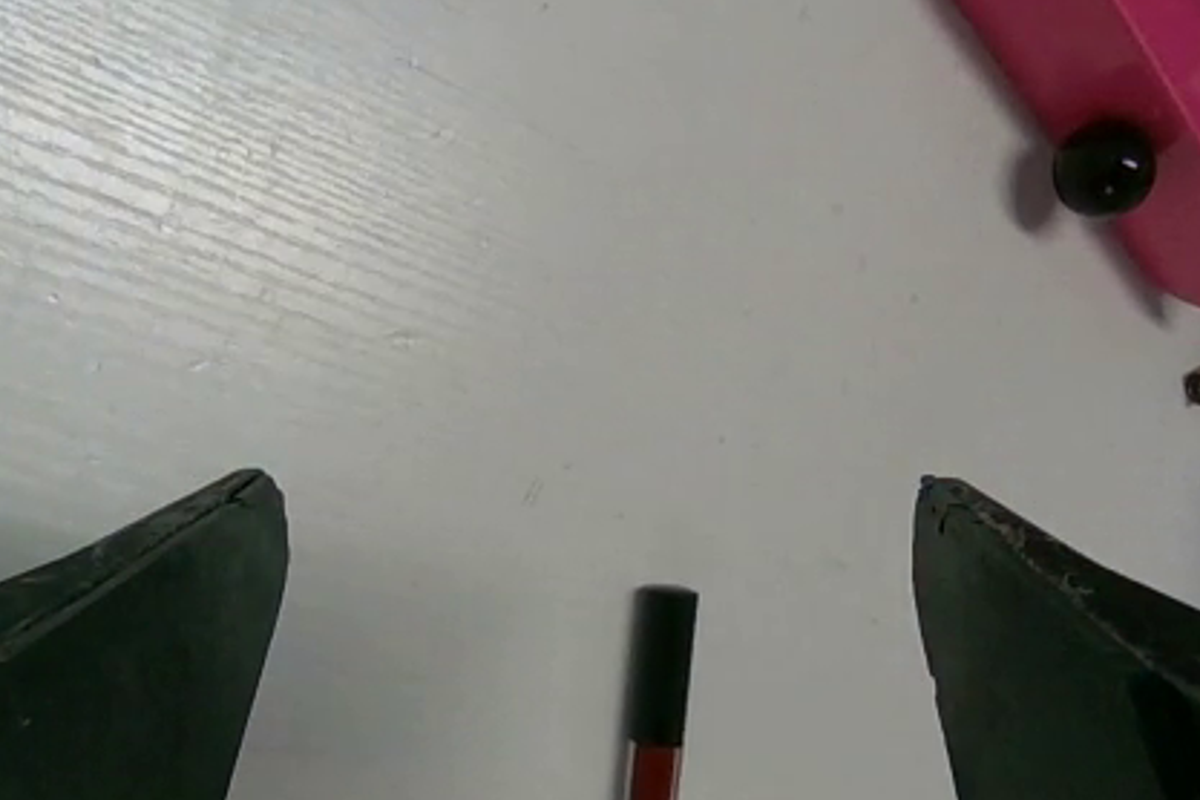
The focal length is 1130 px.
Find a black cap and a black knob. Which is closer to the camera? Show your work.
Black cap: at (666, 608), depth ≈ 28.2 cm
Black knob: at (1100, 162), depth ≈ 34.0 cm
Depths: 28.2 < 34.0
Closer to the camera: black cap
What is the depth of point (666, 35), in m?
0.285
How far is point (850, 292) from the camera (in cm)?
32.5
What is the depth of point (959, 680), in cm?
12.7
